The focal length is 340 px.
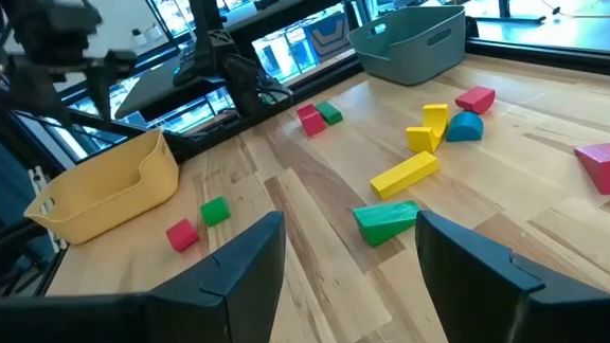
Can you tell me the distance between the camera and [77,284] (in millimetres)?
452

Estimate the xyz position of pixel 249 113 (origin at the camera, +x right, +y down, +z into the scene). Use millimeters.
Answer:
(-108, -113, 683)

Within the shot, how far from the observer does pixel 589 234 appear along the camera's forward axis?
239 mm

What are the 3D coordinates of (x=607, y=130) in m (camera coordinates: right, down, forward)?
(0.286, -0.038, 0.310)

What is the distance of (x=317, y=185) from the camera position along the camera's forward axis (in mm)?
425

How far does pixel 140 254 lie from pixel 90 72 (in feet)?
0.798

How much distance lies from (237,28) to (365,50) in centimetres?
45.5

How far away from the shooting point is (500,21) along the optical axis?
9.311 feet

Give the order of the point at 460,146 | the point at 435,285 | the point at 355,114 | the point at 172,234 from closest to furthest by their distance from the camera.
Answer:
the point at 435,285, the point at 460,146, the point at 172,234, the point at 355,114

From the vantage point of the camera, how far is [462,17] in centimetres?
50.7

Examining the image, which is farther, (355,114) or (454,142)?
(355,114)

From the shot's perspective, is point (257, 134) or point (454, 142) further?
point (257, 134)

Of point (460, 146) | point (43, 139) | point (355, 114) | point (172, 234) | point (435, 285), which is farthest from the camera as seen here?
point (43, 139)

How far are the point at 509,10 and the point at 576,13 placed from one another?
23.44 inches

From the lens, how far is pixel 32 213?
1.684ft

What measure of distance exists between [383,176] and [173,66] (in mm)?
1089

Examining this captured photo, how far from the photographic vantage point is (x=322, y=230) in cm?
35.5

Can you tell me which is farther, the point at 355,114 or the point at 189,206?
the point at 355,114

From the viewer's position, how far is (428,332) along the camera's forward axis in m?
0.230

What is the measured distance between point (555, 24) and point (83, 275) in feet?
10.106

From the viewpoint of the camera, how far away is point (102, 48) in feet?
8.440

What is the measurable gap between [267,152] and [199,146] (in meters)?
0.178

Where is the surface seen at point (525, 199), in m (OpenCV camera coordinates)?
(0.189, 0.024, 0.285)
